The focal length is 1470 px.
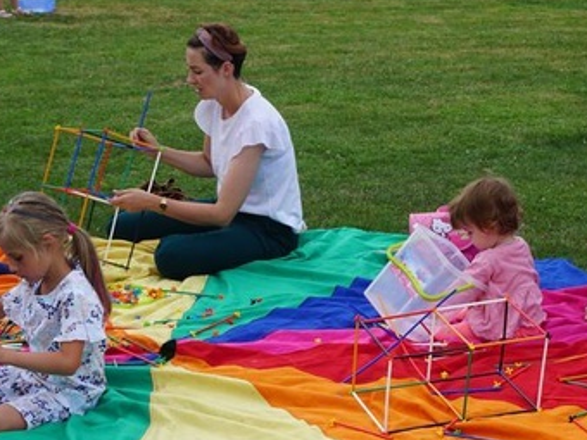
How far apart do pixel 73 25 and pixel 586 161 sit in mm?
6754

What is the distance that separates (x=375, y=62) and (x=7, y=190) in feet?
15.2

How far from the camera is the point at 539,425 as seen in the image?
15.4 feet

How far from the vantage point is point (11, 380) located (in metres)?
4.86

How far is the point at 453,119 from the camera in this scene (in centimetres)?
953

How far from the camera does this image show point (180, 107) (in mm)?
10071

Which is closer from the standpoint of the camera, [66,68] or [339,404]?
[339,404]

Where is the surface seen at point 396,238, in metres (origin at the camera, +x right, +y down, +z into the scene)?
(0.48, 0.09, 6.83)

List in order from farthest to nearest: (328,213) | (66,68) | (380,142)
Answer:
(66,68) → (380,142) → (328,213)

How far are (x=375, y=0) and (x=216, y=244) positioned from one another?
9.48 metres

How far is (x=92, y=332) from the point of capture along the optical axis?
4.63m

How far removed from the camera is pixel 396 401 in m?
4.90

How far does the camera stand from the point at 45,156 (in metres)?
8.61

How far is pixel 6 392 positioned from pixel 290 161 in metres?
1.97

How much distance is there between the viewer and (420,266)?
17.8ft

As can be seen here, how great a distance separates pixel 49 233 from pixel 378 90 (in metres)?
6.26

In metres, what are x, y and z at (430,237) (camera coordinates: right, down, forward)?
(0.50, 0.06, 5.36)

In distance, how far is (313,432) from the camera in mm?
4677

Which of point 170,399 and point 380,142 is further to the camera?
point 380,142

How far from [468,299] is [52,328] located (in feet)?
5.30

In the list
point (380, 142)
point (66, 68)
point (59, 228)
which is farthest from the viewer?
point (66, 68)

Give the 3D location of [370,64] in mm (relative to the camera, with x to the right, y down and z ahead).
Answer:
(610, -1234, 11687)

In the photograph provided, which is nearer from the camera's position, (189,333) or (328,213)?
(189,333)
